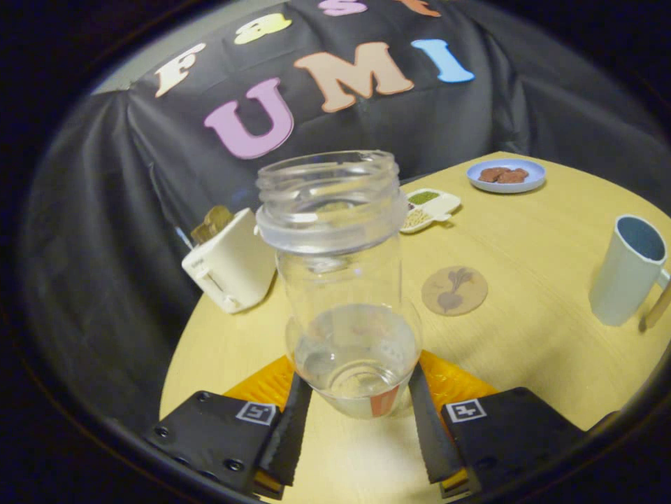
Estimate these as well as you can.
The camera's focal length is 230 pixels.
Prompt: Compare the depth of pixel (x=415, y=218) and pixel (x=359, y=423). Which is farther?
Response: pixel (x=415, y=218)

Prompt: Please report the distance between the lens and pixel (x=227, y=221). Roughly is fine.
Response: 435mm

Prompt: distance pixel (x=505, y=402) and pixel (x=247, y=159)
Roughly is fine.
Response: 814mm

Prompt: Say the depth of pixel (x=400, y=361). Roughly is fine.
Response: 89mm

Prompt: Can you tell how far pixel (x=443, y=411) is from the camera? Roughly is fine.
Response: 61mm

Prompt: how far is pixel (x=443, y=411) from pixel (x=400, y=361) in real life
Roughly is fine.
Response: 34mm

